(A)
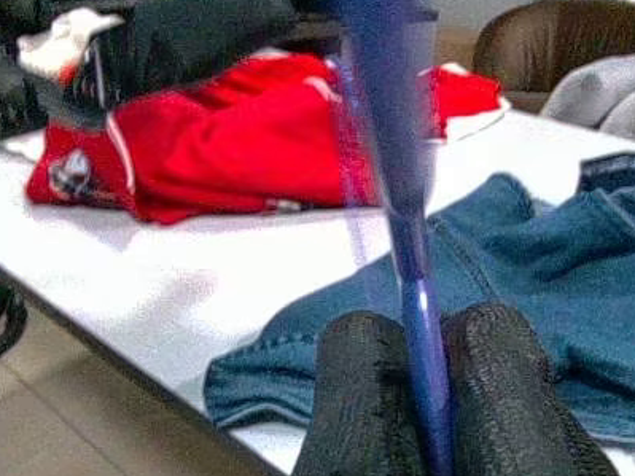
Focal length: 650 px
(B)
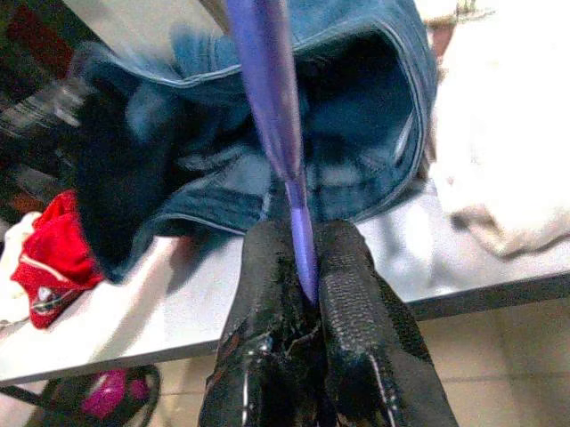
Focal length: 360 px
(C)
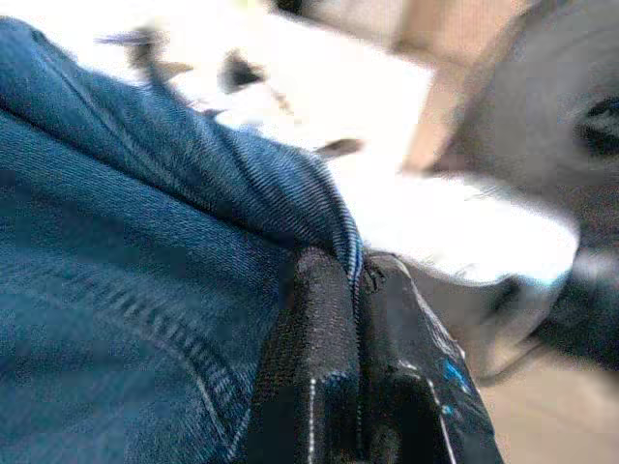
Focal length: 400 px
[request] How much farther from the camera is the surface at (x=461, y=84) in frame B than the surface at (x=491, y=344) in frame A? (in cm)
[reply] 12.5 cm
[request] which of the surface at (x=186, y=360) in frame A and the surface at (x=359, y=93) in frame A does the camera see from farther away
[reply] the surface at (x=186, y=360) in frame A
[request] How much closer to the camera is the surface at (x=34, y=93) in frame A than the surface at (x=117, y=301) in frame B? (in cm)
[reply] 11.6 cm
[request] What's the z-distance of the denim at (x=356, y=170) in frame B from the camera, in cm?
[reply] ~23.0 cm
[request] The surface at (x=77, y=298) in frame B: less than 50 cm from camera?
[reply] yes
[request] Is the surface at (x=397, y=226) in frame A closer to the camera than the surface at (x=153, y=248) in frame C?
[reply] yes
